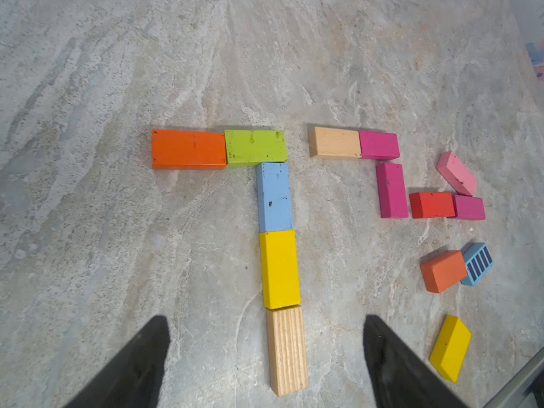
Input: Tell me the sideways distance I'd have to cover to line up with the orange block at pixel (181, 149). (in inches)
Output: 2.8 inches to the left, roughly.
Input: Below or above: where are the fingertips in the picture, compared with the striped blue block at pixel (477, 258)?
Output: The fingertips appear below the striped blue block at pixel (477, 258) in the picture.
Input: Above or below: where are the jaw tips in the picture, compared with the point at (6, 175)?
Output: In the picture, the jaw tips are below the point at (6, 175).
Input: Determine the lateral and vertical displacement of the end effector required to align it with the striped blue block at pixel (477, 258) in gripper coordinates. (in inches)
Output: Move the gripper 10.7 inches to the right and 6.2 inches down.
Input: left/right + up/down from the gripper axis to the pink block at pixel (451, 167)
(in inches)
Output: The alignment correction needed for the pink block at pixel (451, 167) in the tool frame is 9.7 inches to the right and 2.6 inches down.
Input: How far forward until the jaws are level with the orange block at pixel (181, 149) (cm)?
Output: 14.6 centimetres along the approach axis.
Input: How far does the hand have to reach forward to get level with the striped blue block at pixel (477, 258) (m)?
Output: 0.198 metres ahead.
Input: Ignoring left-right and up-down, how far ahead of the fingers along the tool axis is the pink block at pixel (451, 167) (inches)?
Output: Looks like 10.2 inches.
